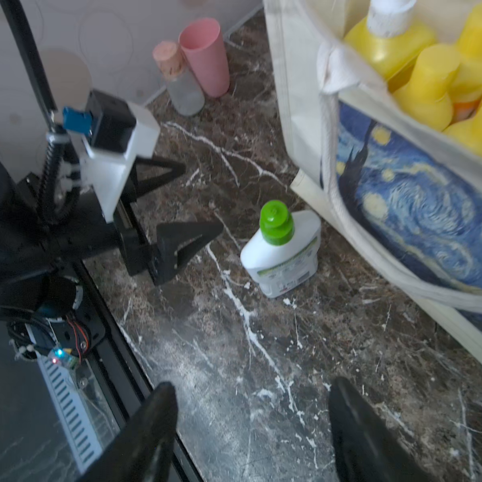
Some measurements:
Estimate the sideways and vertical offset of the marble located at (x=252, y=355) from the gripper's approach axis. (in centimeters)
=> 0.2 cm left; 21.3 cm down.
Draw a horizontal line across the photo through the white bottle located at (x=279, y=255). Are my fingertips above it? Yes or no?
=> No.
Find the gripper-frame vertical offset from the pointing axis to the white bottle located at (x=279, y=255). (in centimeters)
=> 4.0 cm down.
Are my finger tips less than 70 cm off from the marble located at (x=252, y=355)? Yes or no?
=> Yes.
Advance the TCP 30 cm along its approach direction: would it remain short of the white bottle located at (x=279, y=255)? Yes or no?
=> No.
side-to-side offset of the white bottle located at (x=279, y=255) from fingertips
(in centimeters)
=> 2.4 cm right.
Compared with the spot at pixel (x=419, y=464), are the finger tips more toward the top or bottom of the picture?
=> Top.
